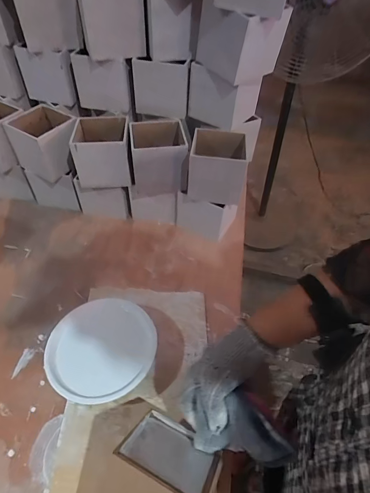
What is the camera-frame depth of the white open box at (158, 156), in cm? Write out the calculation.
Opposite edges: (158, 119), (158, 194)
Actual size parallel to the image plane: about 16.3 cm
Size in pixels = 194 - 119 = 75 px
Focal length: about 320 px
Distance = focal length * actual size / size in pixels = 320 * 16.3 / 75 = 69.5 cm
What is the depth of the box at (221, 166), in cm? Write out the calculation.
Opposite edges: (217, 129), (217, 204)
Actual size parallel to the image plane: about 15.7 cm
Size in pixels = 204 - 129 = 75 px
Distance = focal length * actual size / size in pixels = 320 * 15.7 / 75 = 67.0 cm
